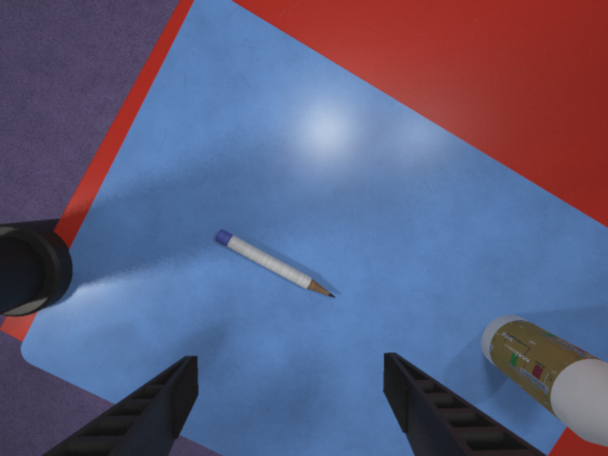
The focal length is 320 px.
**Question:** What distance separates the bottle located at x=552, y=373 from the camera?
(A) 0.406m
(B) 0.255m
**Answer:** B

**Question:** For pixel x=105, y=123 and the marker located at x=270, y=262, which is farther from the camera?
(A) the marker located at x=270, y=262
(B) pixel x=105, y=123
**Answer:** B

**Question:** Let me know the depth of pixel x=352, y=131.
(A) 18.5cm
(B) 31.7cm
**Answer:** B

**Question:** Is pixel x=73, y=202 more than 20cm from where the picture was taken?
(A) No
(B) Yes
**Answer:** B

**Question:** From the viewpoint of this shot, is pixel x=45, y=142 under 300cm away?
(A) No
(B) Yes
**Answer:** B

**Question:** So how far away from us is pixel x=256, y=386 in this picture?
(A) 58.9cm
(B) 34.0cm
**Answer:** B

